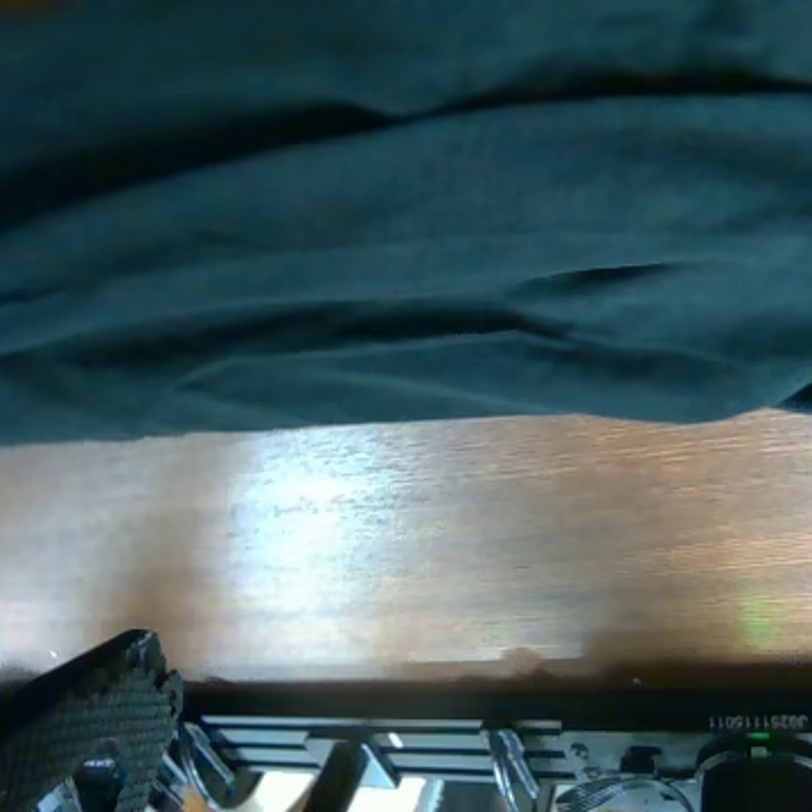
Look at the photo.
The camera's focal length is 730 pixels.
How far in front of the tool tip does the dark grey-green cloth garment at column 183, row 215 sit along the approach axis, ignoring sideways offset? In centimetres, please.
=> 20.6
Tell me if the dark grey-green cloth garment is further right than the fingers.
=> No.
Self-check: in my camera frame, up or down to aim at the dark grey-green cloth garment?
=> up
